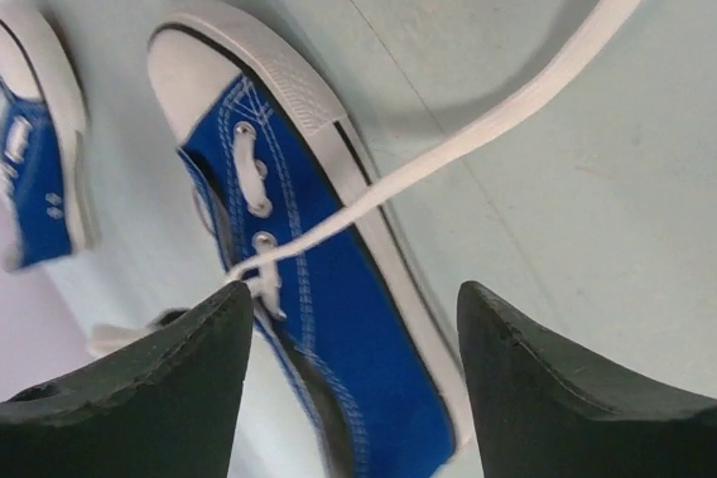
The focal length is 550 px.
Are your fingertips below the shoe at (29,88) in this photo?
yes
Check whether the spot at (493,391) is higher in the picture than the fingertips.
no
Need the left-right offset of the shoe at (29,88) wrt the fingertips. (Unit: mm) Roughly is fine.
left 232
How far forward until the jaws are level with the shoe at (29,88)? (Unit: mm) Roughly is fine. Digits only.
242
